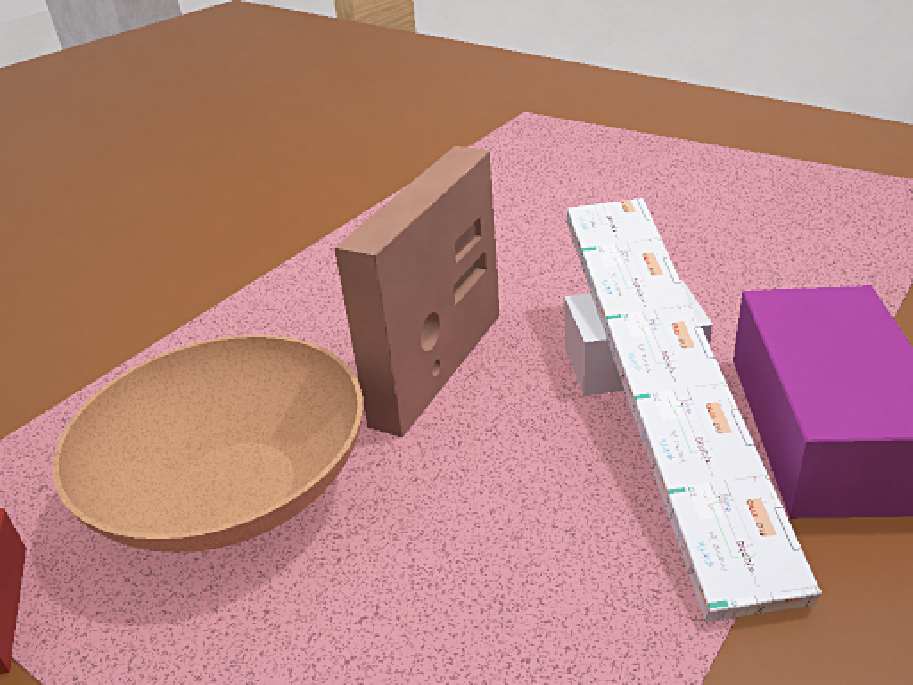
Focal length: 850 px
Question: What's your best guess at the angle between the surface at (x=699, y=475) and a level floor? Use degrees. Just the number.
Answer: 14

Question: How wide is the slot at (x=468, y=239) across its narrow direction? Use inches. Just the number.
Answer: 0.5

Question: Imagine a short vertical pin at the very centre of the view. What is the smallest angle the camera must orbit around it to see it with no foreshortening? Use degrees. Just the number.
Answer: 35

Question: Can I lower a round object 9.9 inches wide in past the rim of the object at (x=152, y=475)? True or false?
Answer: False

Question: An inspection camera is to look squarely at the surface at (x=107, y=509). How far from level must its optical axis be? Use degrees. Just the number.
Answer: 45

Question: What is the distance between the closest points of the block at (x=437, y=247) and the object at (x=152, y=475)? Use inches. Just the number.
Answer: 0.2

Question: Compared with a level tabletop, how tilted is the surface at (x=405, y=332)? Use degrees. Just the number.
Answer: 90

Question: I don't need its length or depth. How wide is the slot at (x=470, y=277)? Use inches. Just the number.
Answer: 0.5

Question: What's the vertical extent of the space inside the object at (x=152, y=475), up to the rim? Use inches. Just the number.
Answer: 1.6

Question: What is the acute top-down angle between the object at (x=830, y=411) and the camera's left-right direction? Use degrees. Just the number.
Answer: 87

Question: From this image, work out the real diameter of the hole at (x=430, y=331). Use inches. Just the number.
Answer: 0.8

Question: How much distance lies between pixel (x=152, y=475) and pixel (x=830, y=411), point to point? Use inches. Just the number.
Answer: 12.2

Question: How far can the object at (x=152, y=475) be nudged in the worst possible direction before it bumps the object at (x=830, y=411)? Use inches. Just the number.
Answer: 7.3

